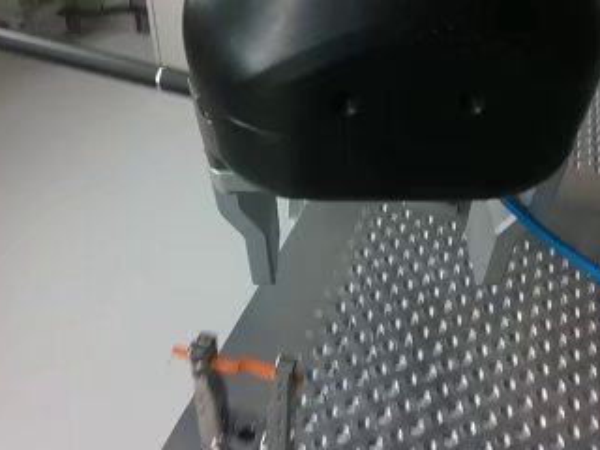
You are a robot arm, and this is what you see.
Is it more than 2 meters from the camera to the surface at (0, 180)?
No

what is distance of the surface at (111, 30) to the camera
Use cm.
Roughly 228 centimeters

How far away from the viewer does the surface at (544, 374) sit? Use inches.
Roughly 14 inches

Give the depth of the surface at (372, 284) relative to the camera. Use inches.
Roughly 16 inches

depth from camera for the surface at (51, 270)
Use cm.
Roughly 136 centimeters

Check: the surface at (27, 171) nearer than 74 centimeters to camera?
No

